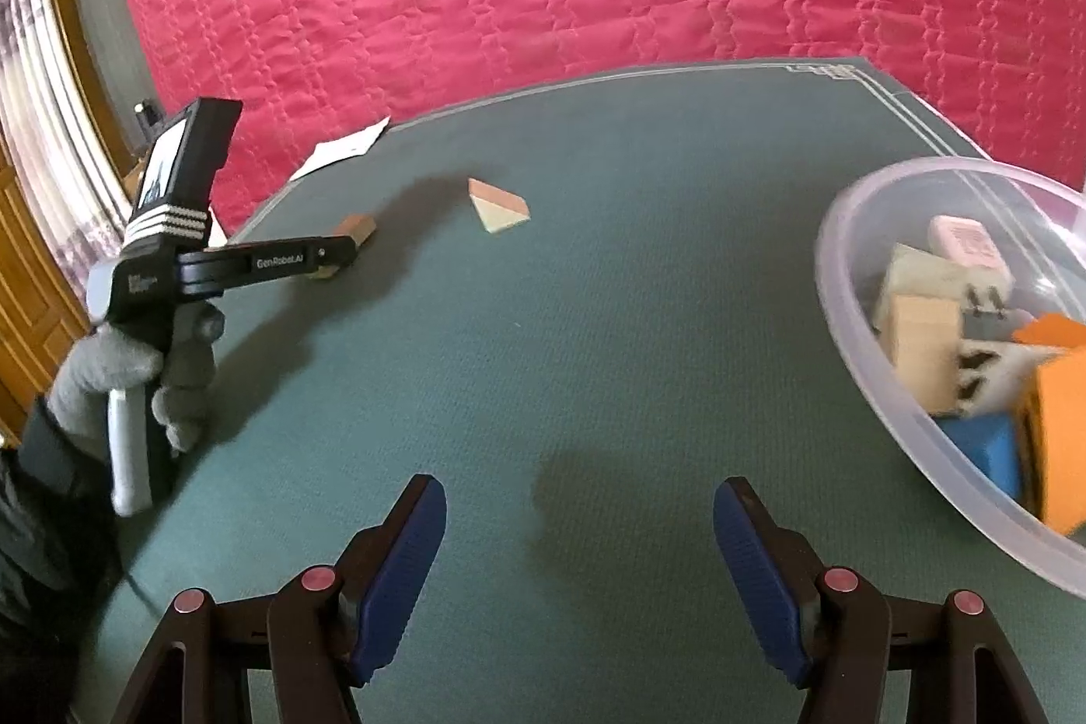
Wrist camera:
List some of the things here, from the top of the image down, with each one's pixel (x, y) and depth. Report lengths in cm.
1. white paper: [355, 144], 56.3 cm
2. triangular wooden block: [497, 209], 27.6 cm
3. beige wooden block: [921, 336], 12.9 cm

